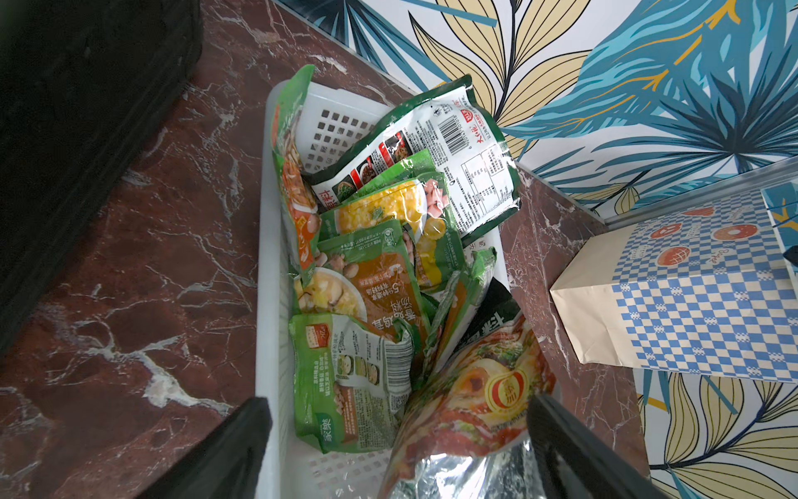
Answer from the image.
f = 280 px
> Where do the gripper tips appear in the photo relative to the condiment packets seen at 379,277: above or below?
below
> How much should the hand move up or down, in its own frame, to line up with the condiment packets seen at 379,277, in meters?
0.060 m down
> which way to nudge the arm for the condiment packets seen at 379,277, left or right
left
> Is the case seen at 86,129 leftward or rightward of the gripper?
left
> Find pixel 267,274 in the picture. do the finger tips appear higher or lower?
lower
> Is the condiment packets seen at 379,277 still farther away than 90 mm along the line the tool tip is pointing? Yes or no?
yes
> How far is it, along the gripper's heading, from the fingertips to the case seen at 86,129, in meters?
~0.129 m
